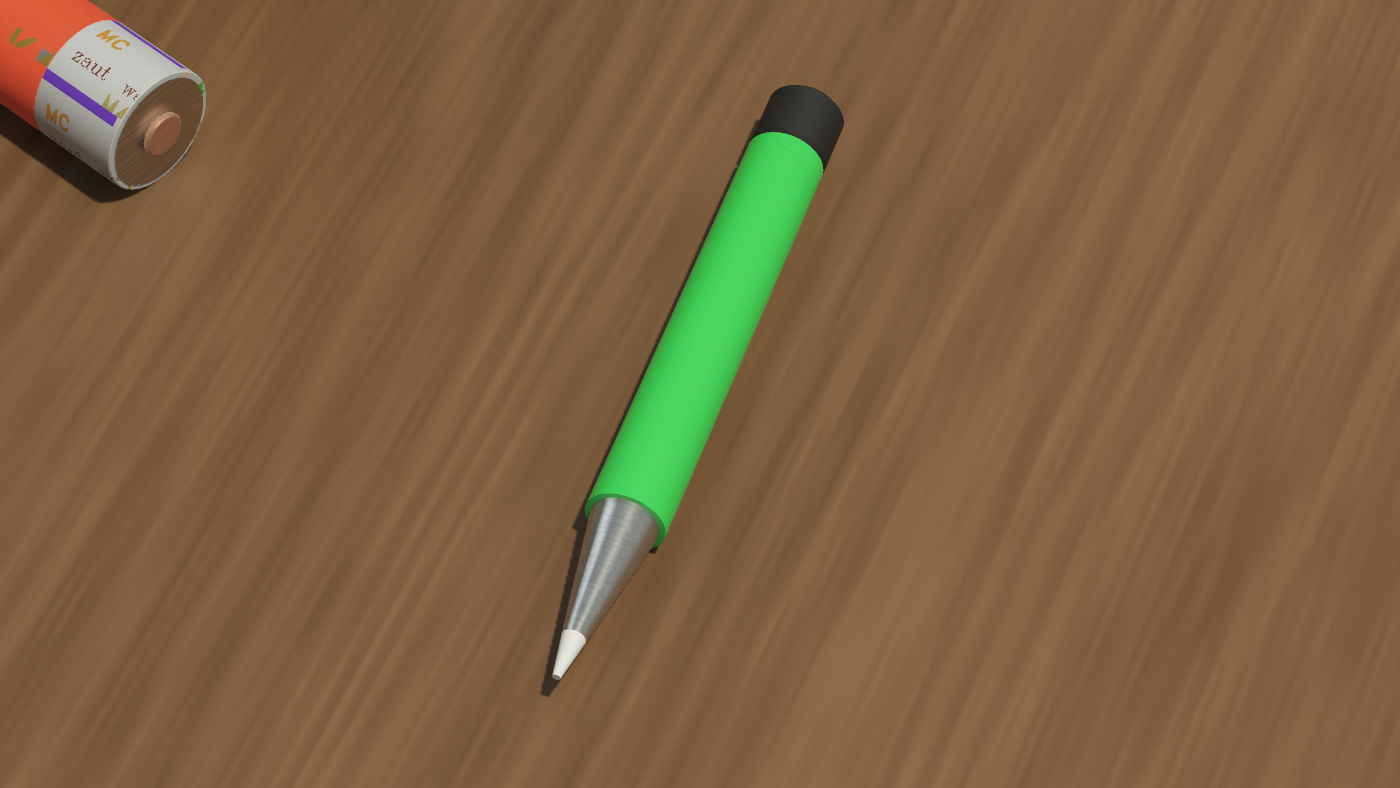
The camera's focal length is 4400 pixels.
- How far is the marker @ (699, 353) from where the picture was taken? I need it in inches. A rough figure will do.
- I'd say 25 inches.
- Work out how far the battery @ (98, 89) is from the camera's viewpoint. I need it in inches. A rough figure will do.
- Around 26 inches.
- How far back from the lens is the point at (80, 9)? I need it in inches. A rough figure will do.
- The camera is 27 inches from the point at (80, 9).
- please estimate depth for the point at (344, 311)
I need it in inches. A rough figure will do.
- I'd say 26 inches.
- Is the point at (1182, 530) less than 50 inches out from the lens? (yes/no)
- Yes
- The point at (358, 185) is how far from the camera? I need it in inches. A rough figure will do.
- It's about 27 inches away.
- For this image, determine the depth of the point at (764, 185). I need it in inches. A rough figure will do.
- Roughly 26 inches from the viewpoint.
